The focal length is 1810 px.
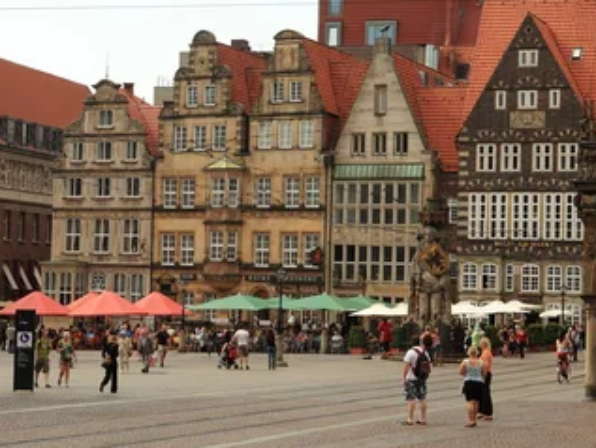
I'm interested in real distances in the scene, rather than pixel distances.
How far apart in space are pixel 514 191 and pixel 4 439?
2201 inches

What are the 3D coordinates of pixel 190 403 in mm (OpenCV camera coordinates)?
(-2145, 3591, 36277)

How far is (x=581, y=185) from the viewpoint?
124 feet

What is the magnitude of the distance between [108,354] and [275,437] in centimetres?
1395

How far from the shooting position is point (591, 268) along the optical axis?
37821 millimetres

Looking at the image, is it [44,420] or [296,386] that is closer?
[44,420]

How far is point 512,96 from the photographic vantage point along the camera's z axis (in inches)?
3142

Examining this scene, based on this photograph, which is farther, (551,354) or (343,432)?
(551,354)

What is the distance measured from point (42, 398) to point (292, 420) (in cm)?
871

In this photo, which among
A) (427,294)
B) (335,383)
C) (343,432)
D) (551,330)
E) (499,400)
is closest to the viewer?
(343,432)

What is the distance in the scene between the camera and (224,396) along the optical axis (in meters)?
39.3

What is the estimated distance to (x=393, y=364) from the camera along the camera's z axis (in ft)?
201

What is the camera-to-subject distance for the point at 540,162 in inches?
3123

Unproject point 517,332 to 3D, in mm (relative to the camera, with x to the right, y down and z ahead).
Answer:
(8334, 4093, 68582)

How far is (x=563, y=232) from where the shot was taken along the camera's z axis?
7879 centimetres

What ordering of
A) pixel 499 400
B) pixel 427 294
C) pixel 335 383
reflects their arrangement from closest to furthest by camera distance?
1. pixel 499 400
2. pixel 335 383
3. pixel 427 294

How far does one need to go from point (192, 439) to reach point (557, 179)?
54539 mm

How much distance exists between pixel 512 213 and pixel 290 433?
53.1 m

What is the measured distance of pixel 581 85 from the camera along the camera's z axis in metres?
79.7

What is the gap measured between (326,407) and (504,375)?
61.5 feet

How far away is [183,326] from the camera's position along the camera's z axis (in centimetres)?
7453

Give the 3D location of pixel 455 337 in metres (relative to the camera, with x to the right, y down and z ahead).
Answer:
(5.55, 3.99, 63.58)

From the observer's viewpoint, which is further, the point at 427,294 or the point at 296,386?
the point at 427,294
